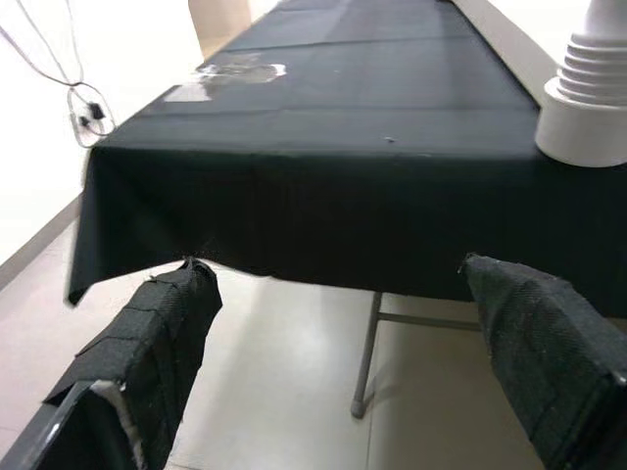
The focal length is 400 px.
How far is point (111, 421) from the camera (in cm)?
6.1
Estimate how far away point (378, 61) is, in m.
0.443
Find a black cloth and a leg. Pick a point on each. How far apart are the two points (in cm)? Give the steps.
Black cloth: at (370, 165), depth ≈ 28.5 cm
Leg: at (358, 408), depth ≈ 83.1 cm
Offset in the image plane ≈ 41.4 cm
Depth offset = 83.1 - 28.5 = 54.6 cm
Total distance = √(offset in the image plane² + depth offset²) = √(41.4² + 54.6²) = 68.5 cm
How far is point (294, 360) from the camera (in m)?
0.963
